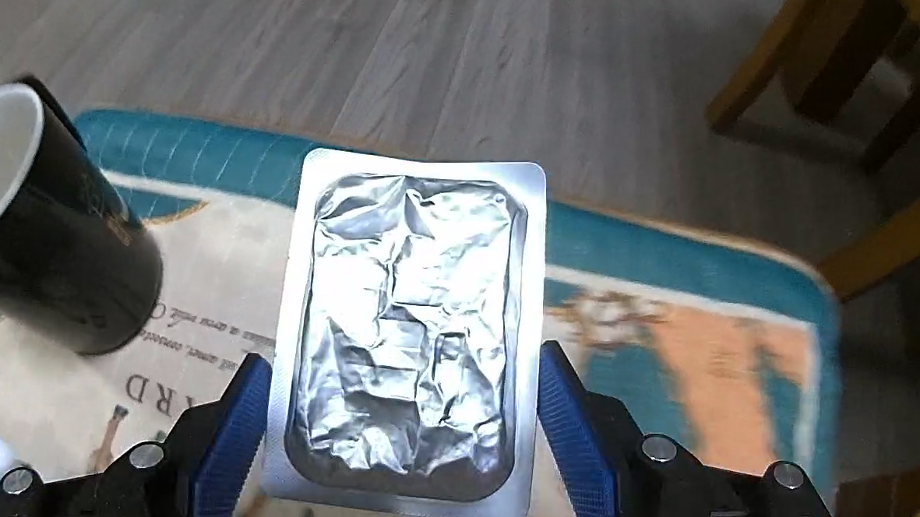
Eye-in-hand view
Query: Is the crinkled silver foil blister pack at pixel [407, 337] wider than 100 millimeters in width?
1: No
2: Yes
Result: 1
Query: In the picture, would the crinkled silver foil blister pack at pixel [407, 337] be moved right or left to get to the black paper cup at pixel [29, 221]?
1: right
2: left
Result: 2
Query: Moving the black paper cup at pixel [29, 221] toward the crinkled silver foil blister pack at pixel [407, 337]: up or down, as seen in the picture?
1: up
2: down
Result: 2
